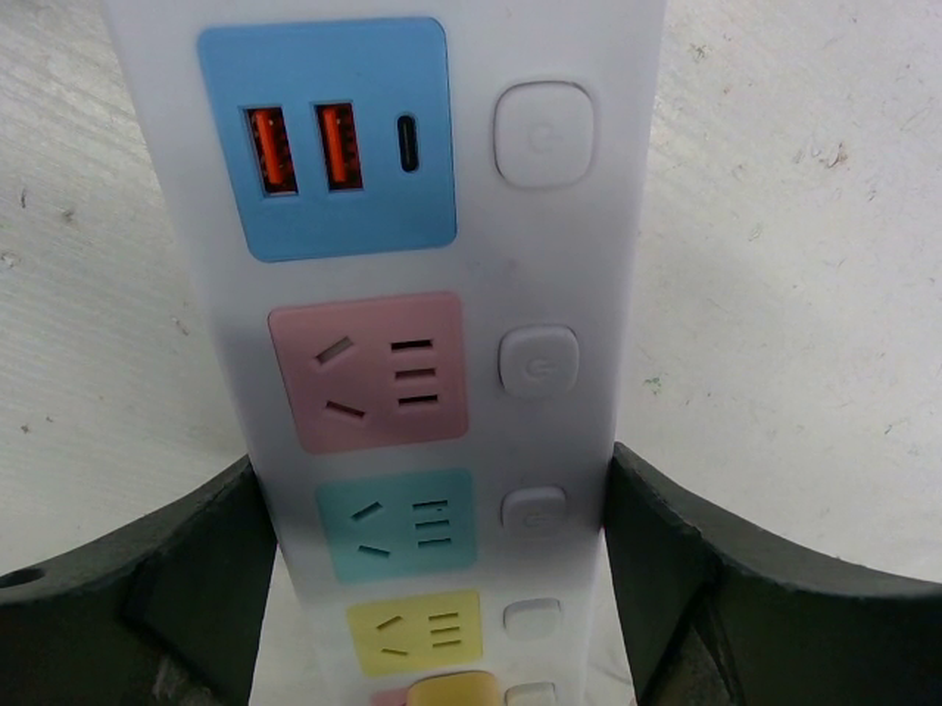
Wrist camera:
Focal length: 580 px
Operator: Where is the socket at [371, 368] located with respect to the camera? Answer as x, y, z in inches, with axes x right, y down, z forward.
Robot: (-0.8, 0.1, 4.1)
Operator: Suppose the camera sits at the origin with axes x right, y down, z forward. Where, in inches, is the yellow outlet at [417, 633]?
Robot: (-0.7, 2.8, 5.9)
